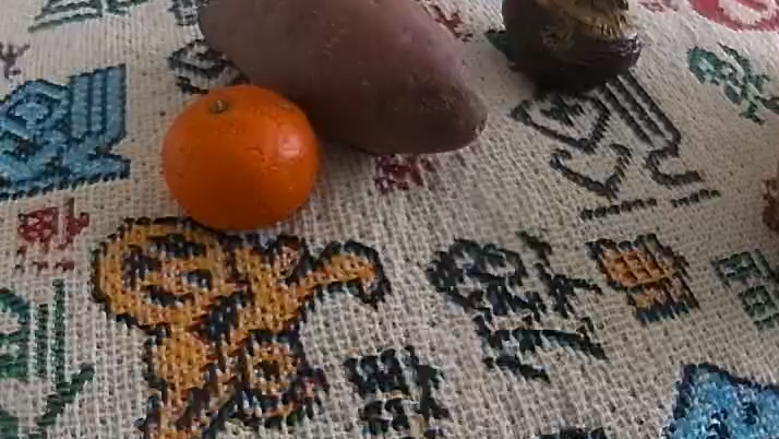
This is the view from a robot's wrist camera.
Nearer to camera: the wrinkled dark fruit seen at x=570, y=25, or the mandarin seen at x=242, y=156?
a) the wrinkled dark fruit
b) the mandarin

b

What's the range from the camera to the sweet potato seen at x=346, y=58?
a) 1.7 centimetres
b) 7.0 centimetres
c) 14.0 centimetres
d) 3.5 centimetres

c

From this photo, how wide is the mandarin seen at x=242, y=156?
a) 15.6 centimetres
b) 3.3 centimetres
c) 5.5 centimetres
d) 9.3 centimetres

b

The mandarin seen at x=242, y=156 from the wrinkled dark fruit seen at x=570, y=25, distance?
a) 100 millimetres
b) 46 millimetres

a

